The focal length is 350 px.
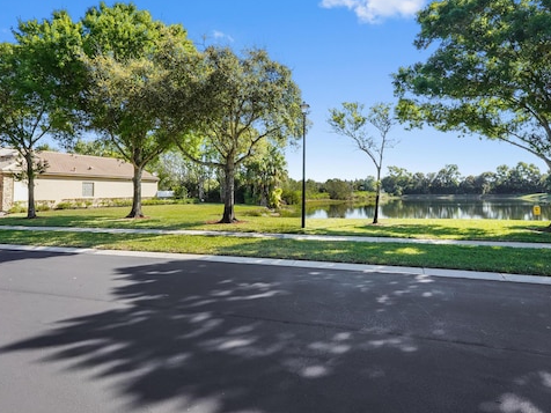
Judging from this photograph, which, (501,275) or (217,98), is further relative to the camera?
(217,98)

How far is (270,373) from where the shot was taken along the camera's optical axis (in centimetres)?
319

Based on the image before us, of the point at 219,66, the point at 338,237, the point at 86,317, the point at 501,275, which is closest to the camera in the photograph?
the point at 86,317

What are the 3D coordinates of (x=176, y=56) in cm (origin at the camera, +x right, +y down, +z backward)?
(-408, -623, -1456)

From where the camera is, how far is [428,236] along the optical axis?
11563 mm

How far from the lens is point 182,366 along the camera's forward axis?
3321mm

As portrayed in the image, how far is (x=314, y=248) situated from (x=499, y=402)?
7.06m

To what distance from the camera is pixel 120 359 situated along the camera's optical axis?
11.4 ft

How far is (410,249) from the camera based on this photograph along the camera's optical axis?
9.32m

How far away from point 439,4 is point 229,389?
634 inches

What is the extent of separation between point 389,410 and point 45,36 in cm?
2133

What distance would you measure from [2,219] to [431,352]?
73.3 ft

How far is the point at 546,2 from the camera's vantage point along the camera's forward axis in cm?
1172

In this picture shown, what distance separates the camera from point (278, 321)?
4.50 meters

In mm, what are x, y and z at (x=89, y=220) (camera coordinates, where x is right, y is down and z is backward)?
(-9564, 713, -18199)

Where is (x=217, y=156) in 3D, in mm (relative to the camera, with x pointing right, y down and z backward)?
(-6647, -5694, -40128)

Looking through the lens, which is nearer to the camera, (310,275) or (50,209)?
(310,275)

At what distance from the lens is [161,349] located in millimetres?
3675

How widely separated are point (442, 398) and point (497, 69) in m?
13.0

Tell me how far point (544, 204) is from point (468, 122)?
50.2 metres

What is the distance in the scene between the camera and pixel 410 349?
366 cm

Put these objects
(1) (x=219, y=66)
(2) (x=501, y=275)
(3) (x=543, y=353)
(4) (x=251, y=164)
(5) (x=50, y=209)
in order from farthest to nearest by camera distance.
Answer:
(4) (x=251, y=164) → (5) (x=50, y=209) → (1) (x=219, y=66) → (2) (x=501, y=275) → (3) (x=543, y=353)

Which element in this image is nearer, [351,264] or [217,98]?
[351,264]
